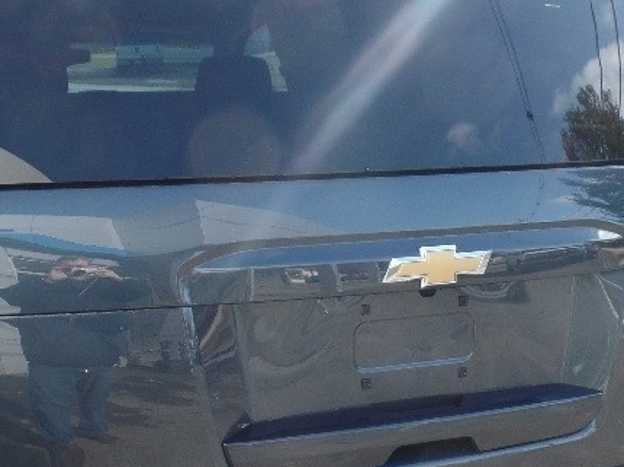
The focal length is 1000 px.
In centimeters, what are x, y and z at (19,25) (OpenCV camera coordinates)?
(-54, -38, 182)

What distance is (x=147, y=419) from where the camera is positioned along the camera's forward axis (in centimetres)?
178

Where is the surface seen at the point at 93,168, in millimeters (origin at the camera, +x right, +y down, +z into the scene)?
(-389, -115, 1761)

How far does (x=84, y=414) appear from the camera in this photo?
175 cm

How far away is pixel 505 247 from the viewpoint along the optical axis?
2006mm

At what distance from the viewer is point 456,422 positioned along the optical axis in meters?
2.01

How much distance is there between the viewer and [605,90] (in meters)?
2.27

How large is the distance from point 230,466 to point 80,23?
87 cm

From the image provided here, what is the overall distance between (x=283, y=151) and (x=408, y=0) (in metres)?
0.47

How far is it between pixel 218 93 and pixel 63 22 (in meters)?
0.32

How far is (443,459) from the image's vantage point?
2.02 m

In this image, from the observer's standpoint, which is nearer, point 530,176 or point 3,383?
point 3,383

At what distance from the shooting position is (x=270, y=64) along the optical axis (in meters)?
1.96

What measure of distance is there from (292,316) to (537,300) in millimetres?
540

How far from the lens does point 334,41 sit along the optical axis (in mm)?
2032

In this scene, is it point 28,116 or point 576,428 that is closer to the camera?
point 28,116

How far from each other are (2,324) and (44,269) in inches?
4.7

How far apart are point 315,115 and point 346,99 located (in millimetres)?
80

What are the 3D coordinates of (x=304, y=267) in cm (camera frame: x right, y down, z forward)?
(-2, 6, 184)

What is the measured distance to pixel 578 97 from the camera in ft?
7.34

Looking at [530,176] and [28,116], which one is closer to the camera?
[28,116]
